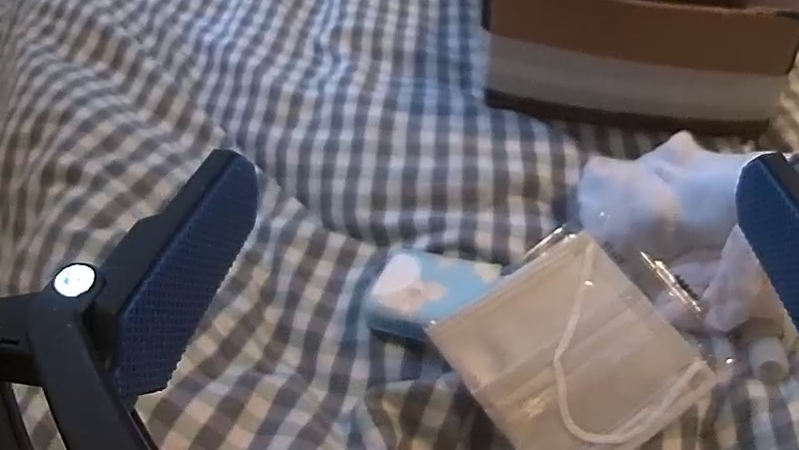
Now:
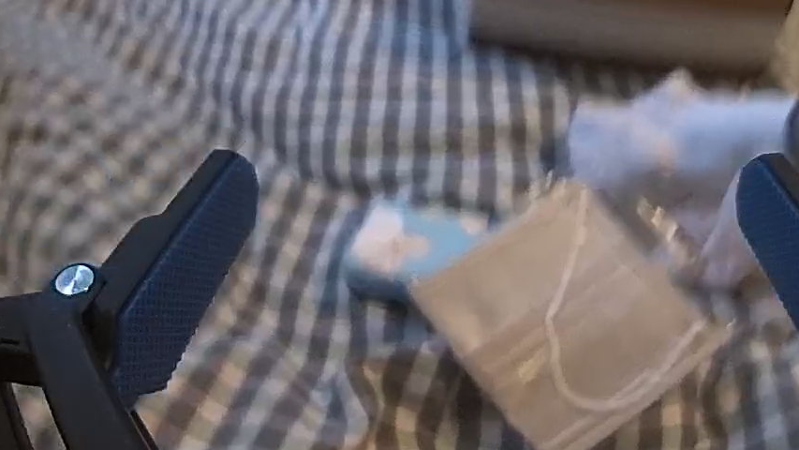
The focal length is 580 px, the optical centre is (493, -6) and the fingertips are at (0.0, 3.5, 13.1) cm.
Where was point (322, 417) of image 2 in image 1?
[342, 445]
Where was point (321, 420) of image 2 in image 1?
[341, 448]
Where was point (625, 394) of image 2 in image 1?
[627, 428]
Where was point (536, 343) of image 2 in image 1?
[544, 382]
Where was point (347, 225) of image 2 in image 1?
[367, 272]
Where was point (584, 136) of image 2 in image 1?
[593, 190]
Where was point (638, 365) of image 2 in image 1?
[639, 402]
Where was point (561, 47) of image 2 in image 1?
[572, 105]
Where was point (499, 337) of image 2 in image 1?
[510, 375]
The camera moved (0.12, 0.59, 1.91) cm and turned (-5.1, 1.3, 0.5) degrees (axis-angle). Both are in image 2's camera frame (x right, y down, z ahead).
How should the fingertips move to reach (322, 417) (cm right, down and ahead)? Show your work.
In image 1: (342, 445)
Lens distortion: too large to triangulate
Depth ≈ 16.7 cm
Right of the camera ≈ -6.4 cm
Down from the camera ≈ 15.8 cm
From the fingertips = (right, down, depth) - fingertips = (-6.4, 15.8, 16.7) - (0.0, 3.5, 13.1) = (-6.4, 12.3, 3.6) cm
Between the fingers? no
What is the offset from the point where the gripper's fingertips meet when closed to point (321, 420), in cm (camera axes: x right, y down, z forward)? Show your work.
In image 1: (341, 448)
Lens distortion: too large to triangulate
Depth ≈ 16.5 cm
Right of the camera ≈ -6.4 cm
Down from the camera ≈ 15.8 cm
From the fingertips = (right, down, depth) - fingertips = (-6.4, 15.8, 16.5) - (0.0, 3.5, 13.1) = (-6.4, 12.3, 3.4) cm
Between the fingers? no
